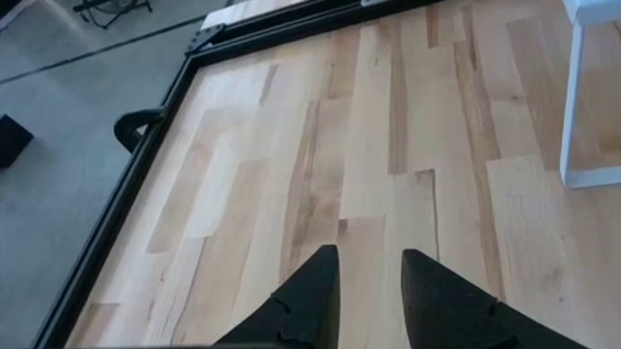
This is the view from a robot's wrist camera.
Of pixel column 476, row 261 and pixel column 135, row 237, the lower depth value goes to pixel column 476, row 261.
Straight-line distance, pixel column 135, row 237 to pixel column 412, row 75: 14.1 inches.
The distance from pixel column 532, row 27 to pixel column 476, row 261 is 11.3 inches.
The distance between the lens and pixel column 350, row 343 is 11.7 inches.
